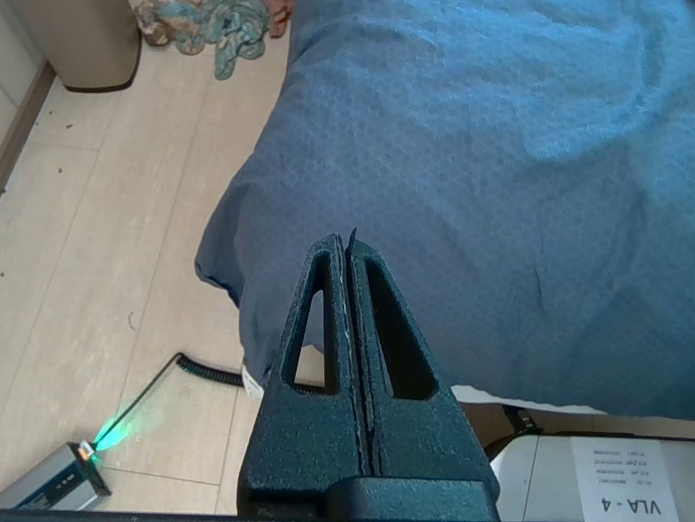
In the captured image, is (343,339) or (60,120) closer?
(343,339)

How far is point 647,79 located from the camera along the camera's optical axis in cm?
32.8

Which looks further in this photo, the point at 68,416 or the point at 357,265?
the point at 68,416

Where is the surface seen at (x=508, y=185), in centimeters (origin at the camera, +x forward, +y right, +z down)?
(31.0, 10.1, -4.8)

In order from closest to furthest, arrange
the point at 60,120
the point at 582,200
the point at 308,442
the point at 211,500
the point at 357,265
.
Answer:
1. the point at 308,442
2. the point at 357,265
3. the point at 582,200
4. the point at 211,500
5. the point at 60,120

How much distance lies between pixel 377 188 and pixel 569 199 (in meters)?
0.120

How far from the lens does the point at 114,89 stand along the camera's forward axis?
3.816 ft

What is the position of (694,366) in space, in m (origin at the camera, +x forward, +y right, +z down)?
(0.347, 0.239, 0.073)

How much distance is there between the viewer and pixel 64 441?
2.707ft

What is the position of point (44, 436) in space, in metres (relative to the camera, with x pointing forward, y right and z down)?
(0.827, -0.575, 0.333)

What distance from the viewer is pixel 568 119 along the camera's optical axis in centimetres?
31.6

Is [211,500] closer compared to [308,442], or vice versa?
[308,442]

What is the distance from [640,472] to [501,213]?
0.454 meters

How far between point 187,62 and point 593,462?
1217 millimetres

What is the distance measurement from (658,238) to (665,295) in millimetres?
38

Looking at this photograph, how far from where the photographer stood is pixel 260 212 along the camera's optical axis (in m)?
0.344

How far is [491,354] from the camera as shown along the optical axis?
361 millimetres

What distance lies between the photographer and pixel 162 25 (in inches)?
46.61

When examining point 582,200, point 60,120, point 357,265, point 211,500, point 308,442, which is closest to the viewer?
point 308,442

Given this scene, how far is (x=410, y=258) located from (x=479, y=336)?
82 mm

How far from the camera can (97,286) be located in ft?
3.112

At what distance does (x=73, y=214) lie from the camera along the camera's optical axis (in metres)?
1.011

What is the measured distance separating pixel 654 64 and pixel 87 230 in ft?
3.382
